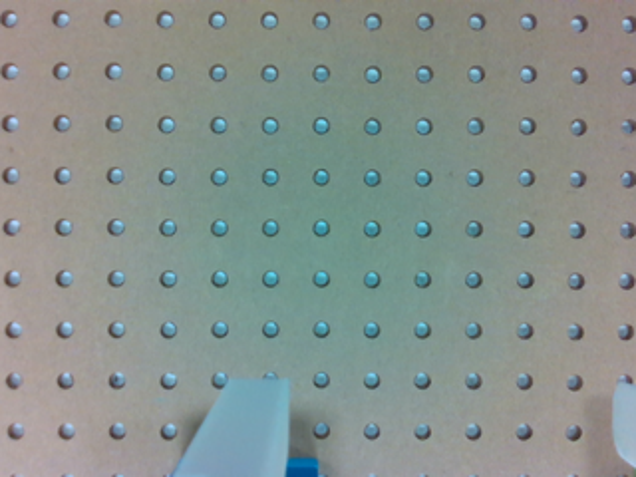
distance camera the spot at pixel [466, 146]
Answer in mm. 303 millimeters.
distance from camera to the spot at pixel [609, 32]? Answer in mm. 302 millimeters.
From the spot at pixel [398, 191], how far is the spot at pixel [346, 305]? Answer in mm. 62 millimeters.
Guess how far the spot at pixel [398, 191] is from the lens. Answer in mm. 303 millimeters.
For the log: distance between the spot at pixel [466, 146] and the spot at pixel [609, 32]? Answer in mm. 89 millimeters.
